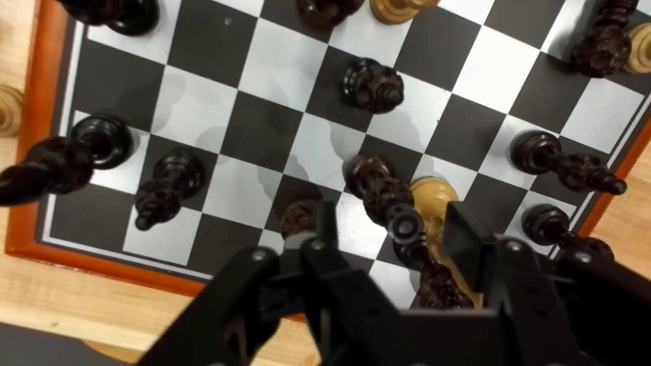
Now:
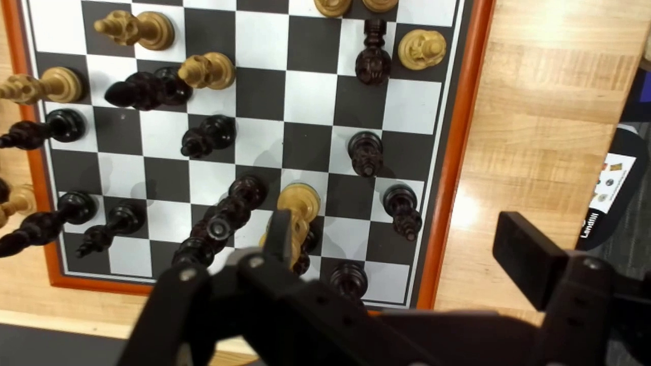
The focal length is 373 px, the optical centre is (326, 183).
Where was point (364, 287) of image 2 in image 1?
hidden
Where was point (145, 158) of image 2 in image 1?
[239, 94]
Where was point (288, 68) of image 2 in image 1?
[486, 23]
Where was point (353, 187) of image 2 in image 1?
[499, 196]
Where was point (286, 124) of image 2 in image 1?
[452, 97]
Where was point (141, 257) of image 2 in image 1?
[179, 236]
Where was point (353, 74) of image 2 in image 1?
[558, 56]
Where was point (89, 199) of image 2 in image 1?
[127, 133]
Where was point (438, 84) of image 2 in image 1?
[640, 97]
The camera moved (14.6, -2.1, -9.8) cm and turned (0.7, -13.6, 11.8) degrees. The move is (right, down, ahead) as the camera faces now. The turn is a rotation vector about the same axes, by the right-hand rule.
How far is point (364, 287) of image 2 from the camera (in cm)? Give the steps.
Match in image 1: hidden, so can't triangulate
Depth ≈ 32.9 cm
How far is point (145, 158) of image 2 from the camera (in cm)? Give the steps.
Match in image 1: (239, 94)
Lens distortion: small
With the camera's turn undone = (239, 94) rotated by (-0.7, 13.6, -11.8) degrees = (313, 112)
Parallax in x = 313 − 145 = 168 px
Pixels from centre = 313 − 326 = -13 px
Depth = (focal length × move right − pixels from centre × move ahead) ÷ parallax = (373 × 14.6 − (-13) × (-9.8)) ÷ 168 = (5445.8 − 127.4) ÷ 168 = 5318.4 ÷ 168 = 31.7 cm
